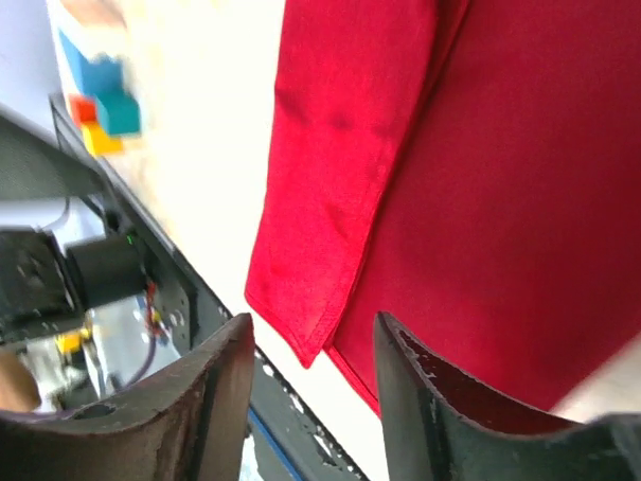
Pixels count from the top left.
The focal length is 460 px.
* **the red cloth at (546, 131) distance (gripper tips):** 9 cm
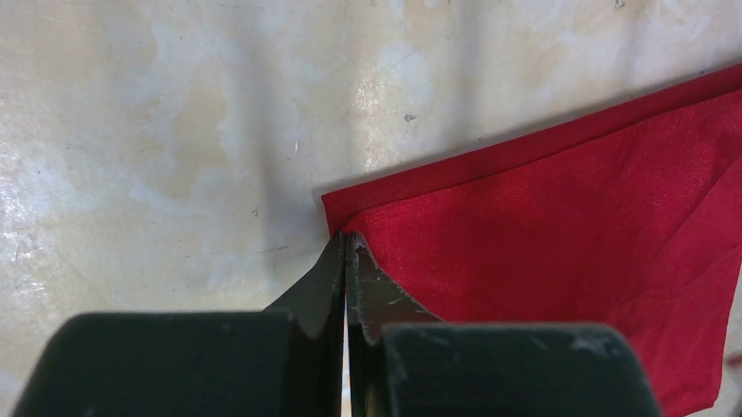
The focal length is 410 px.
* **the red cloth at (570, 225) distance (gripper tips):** 11 cm
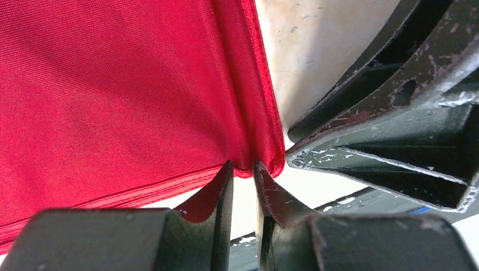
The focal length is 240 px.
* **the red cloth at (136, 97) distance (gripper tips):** 7 cm
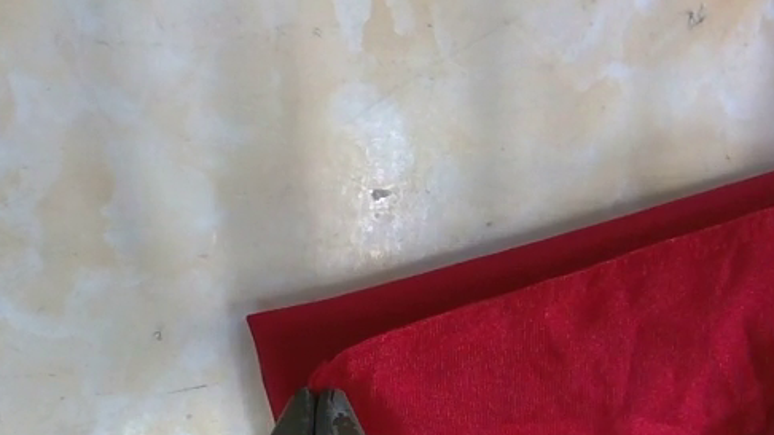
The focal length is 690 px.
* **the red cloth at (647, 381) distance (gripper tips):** 12 cm
